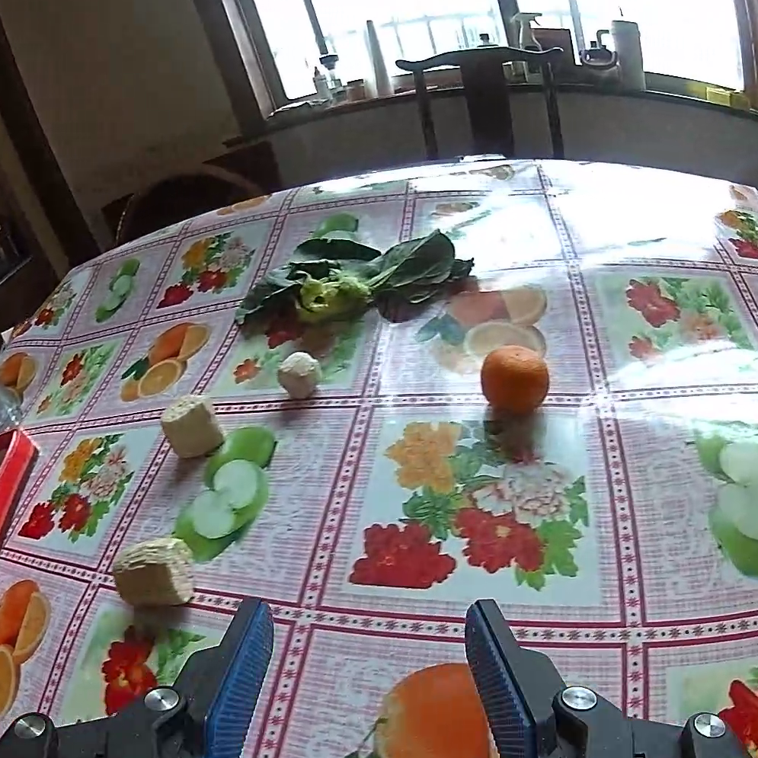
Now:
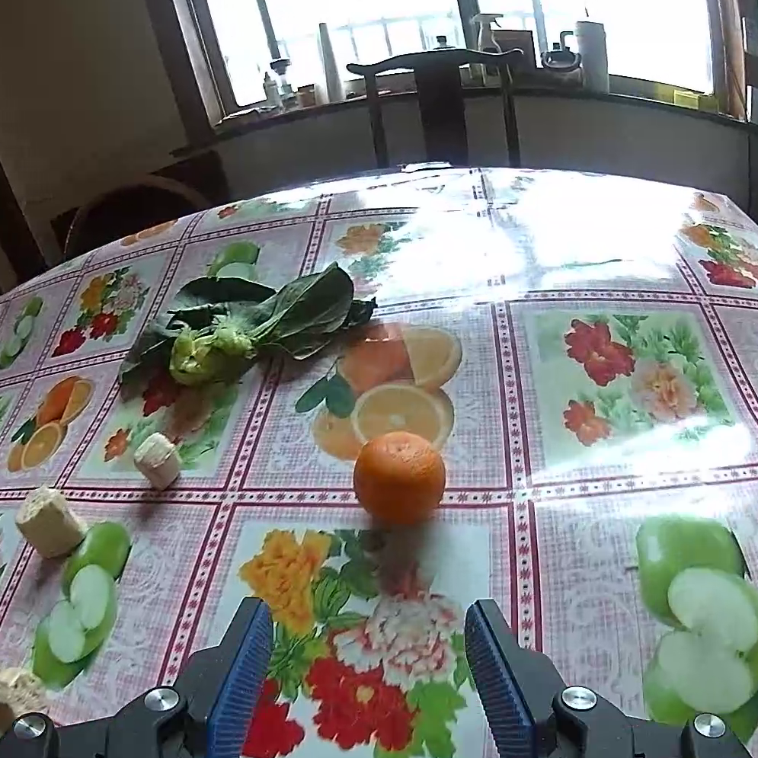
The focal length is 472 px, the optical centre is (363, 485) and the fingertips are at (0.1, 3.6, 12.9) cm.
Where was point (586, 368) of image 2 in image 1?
[644, 314]
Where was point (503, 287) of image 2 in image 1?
[573, 255]
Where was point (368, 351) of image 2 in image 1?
[469, 299]
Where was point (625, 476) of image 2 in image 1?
[679, 386]
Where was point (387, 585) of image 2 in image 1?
[510, 456]
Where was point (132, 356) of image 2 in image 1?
[248, 303]
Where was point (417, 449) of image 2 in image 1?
[530, 356]
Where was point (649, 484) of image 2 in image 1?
[697, 391]
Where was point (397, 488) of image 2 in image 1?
[517, 381]
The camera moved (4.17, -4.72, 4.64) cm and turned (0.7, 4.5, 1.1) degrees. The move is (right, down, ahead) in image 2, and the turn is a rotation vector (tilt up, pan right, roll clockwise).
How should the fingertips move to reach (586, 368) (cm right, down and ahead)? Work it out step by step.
In image 1: (644, 314)
Lens distortion: too large to triangulate
Depth by eye ≈ 19.9 cm
Right of the camera ≈ 10.5 cm
Down from the camera ≈ -5.5 cm
Offset = (right, down, depth) - fingertips = (10.5, -5.5, 19.9) - (0.1, 3.6, 12.9) = (10.4, -9.1, 7.0) cm
If I closed now, would that point be between the fingertips? no
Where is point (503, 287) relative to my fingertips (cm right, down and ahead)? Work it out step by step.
In image 1: (573, 255)
Lens distortion: too large to triangulate
Depth by eye ≈ 24.1 cm
Right of the camera ≈ 7.9 cm
Down from the camera ≈ -11.2 cm
Offset = (right, down, depth) - fingertips = (7.9, -11.2, 24.1) - (0.1, 3.6, 12.9) = (7.8, -14.8, 11.2) cm
If I closed now, would that point be between the fingertips? no
